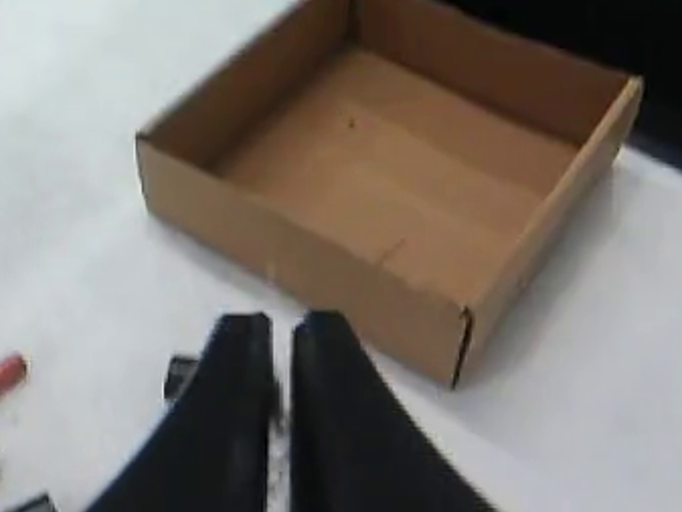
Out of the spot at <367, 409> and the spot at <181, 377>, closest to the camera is the spot at <367, 409>.
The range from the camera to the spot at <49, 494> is 32 centimetres.
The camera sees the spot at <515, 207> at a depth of 41 centimetres.
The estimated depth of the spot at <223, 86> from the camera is 39 centimetres.
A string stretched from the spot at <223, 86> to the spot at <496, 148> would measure 12 centimetres.
